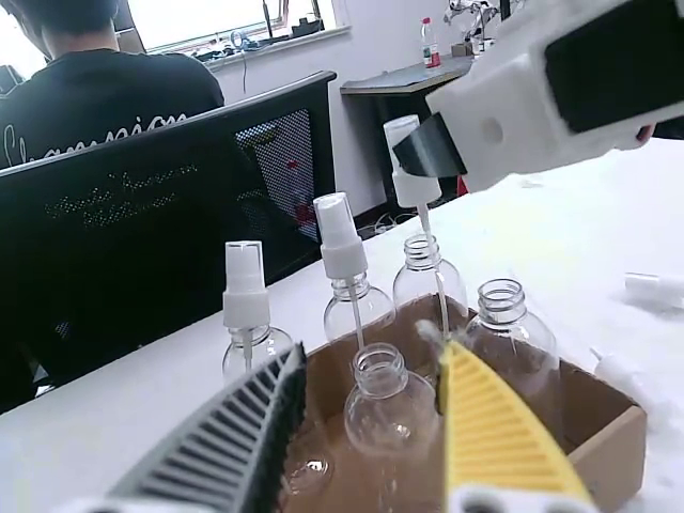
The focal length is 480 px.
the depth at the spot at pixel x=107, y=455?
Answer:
roughly 14.6 inches
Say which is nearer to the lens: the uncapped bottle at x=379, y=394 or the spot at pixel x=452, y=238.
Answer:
the uncapped bottle at x=379, y=394
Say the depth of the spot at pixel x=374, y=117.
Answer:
roughly 112.5 inches
